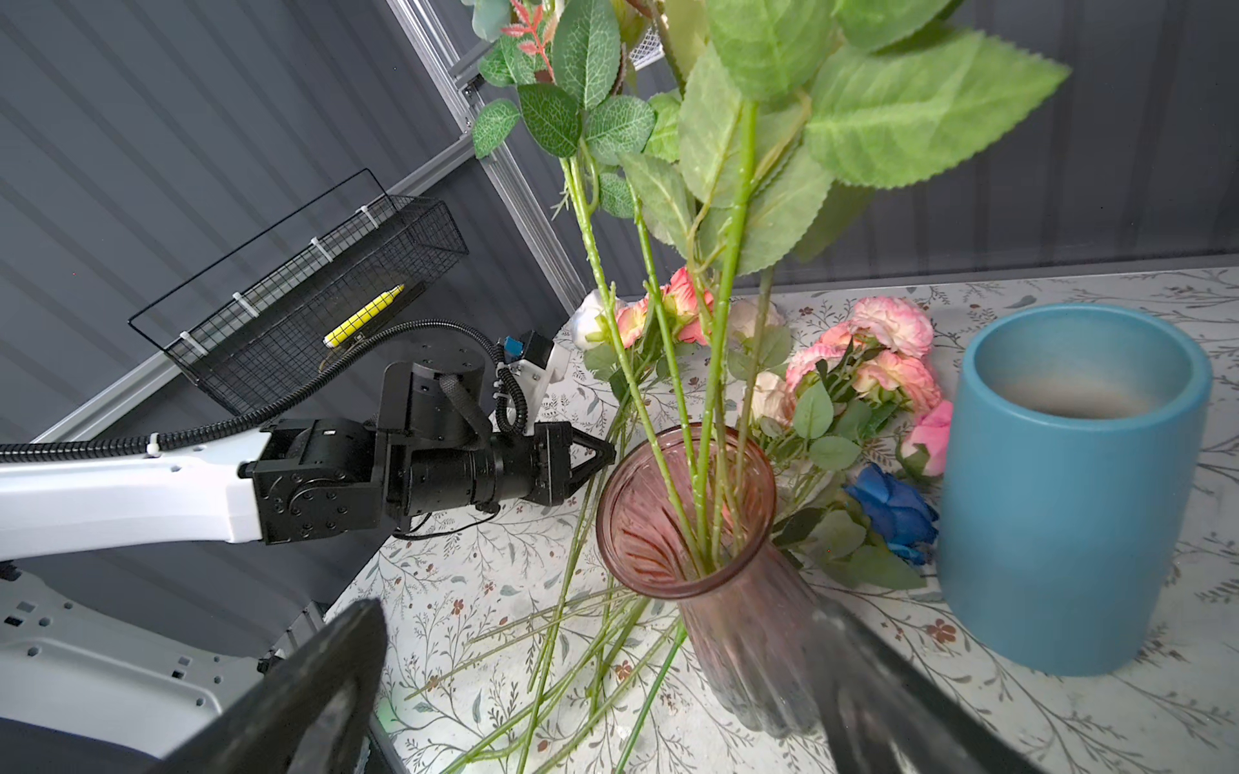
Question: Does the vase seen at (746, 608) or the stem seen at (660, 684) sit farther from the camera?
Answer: the stem

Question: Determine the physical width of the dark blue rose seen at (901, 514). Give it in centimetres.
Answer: ~4.1 centimetres

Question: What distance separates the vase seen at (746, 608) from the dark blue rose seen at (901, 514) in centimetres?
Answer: ~16.6 centimetres

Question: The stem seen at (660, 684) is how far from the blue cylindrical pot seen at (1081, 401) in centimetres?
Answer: ~34.3 centimetres

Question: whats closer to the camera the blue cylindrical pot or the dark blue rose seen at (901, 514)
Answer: the blue cylindrical pot

